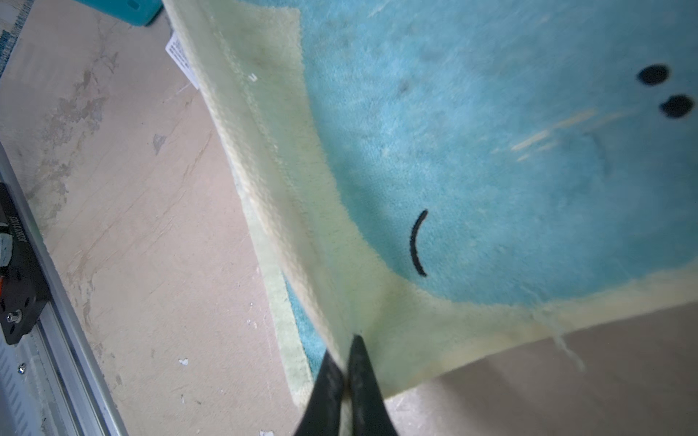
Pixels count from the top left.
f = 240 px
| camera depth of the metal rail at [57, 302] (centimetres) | 25.0 |
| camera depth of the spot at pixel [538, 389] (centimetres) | 10.5 |
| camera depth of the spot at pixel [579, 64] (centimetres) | 10.3 |
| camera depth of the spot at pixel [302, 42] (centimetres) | 15.1 |
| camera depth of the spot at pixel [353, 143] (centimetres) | 13.2 |
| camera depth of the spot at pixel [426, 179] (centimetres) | 11.8 |
